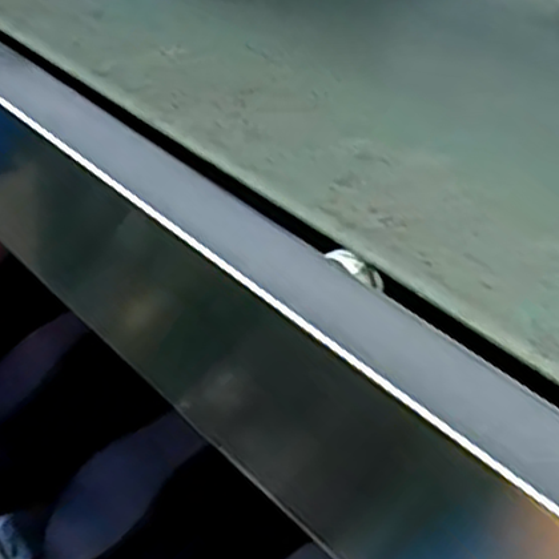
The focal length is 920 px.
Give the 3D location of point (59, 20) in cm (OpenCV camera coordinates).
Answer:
(-14.3, -16.8, 58.8)

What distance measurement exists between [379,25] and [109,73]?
0.744ft

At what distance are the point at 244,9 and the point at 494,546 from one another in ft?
1.380

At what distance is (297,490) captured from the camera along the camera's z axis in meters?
0.650

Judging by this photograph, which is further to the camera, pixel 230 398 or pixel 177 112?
pixel 230 398

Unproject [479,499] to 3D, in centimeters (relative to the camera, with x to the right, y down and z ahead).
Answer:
(14.5, 15.7, 68.9)

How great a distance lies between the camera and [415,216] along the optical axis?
43.5 cm

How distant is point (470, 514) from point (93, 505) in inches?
12.27

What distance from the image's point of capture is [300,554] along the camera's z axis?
0.754m

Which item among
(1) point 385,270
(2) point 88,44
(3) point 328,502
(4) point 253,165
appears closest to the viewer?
(1) point 385,270

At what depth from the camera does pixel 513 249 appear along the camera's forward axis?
1.377 ft

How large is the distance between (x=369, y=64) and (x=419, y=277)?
0.782 ft

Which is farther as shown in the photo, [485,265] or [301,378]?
[301,378]

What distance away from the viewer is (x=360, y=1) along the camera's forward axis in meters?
0.701

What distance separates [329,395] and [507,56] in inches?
10.33

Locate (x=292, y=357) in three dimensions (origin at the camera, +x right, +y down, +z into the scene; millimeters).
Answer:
(8, 48, 590)

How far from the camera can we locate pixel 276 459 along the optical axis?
62.7 cm

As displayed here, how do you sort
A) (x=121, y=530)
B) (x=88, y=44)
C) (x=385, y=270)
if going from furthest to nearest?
(x=121, y=530) > (x=88, y=44) > (x=385, y=270)

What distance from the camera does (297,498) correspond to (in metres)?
0.653

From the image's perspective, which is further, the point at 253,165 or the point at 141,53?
the point at 141,53

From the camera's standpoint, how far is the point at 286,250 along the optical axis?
39.7 cm

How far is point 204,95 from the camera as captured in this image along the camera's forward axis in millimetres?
514

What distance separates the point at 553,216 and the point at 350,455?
0.267m
